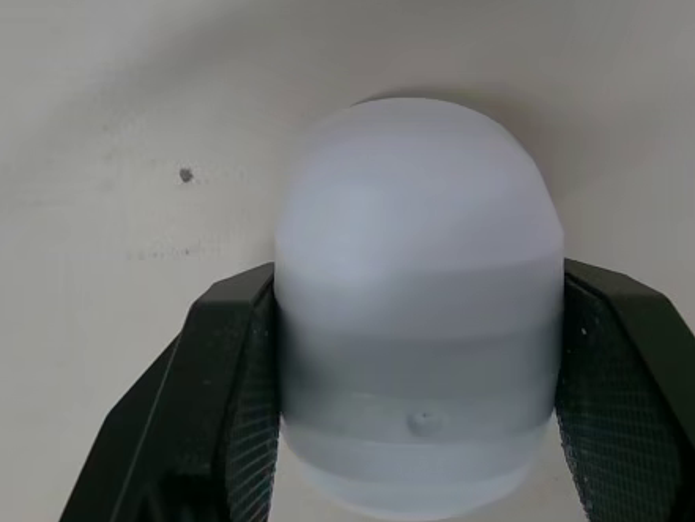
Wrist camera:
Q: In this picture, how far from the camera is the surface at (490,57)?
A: Approximately 9.1 cm.
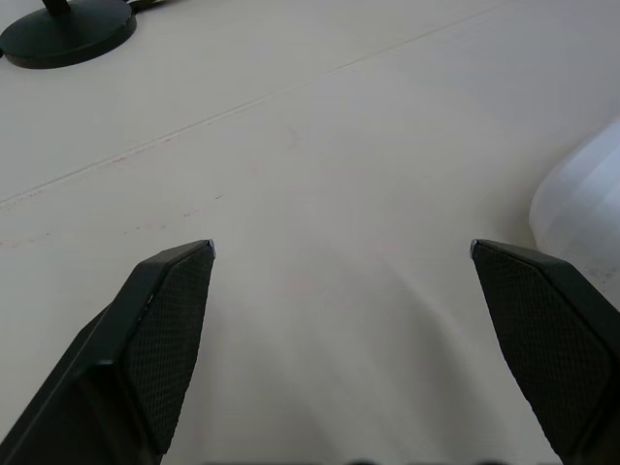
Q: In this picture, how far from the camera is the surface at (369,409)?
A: Approximately 12.0 cm.
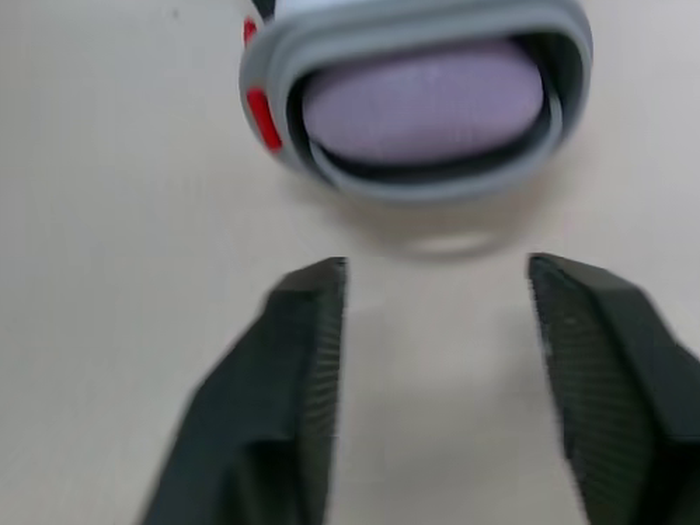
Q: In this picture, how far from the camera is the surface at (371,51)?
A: Approximately 10.1 cm.
